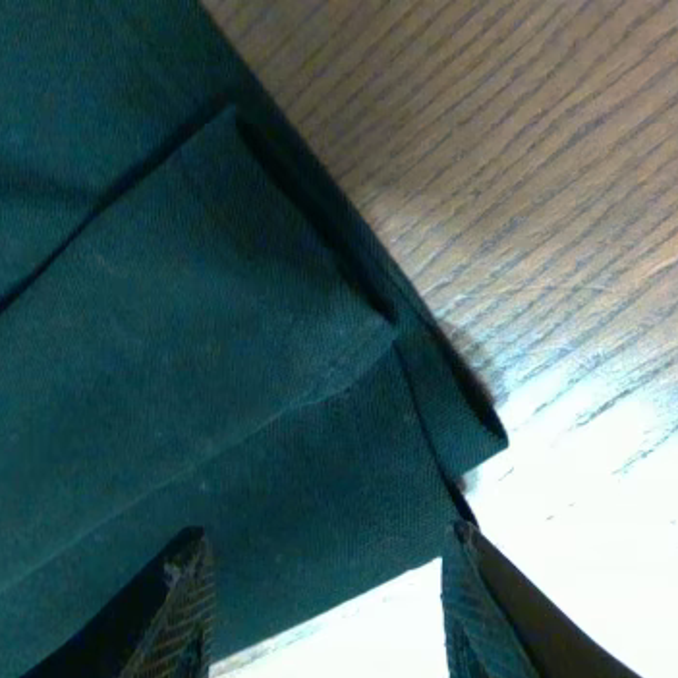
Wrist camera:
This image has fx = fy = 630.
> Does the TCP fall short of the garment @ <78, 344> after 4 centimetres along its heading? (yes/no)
Yes
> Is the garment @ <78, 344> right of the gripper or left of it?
Left
